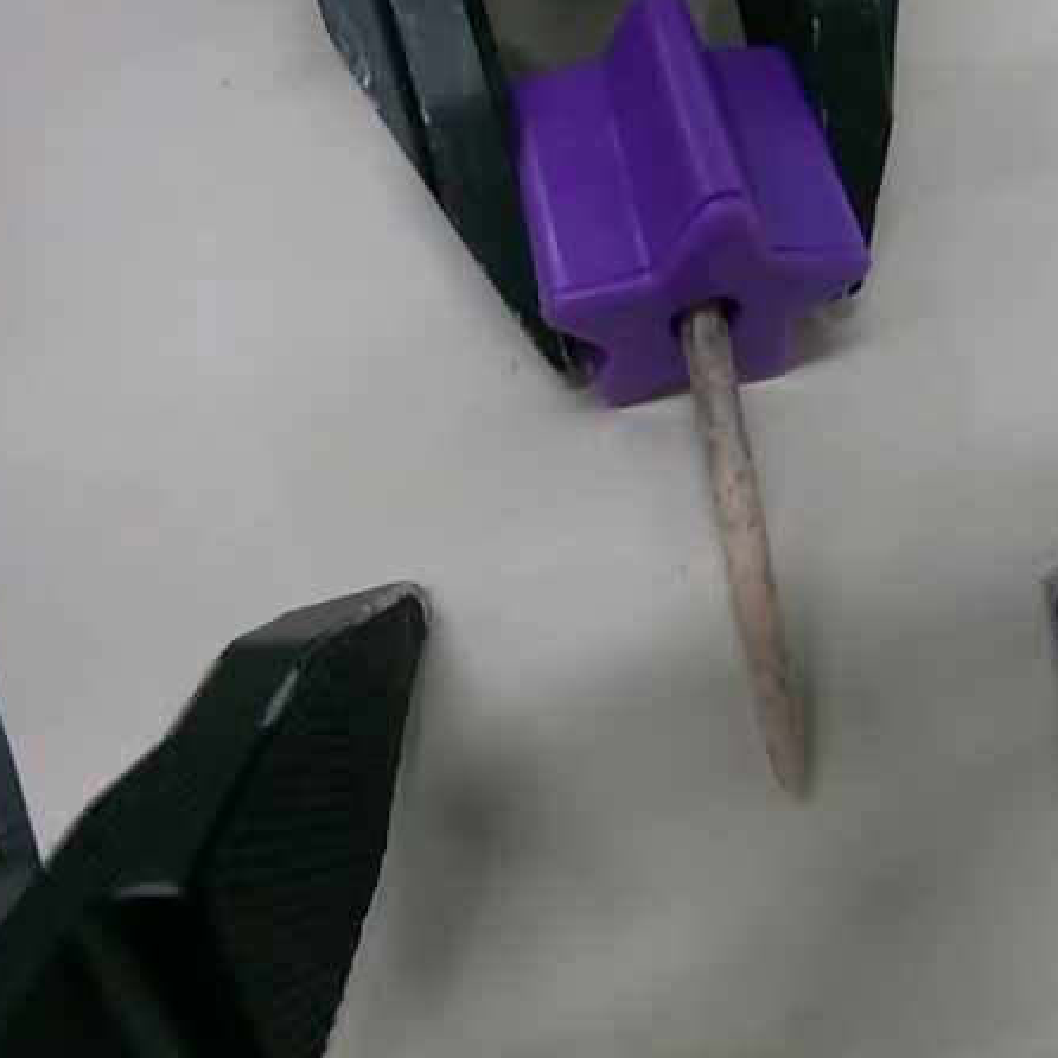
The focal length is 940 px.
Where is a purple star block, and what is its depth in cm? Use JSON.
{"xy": [682, 188], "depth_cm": 8.0}
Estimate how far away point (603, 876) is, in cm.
9.4
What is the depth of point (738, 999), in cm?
9.1
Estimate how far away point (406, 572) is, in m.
0.103
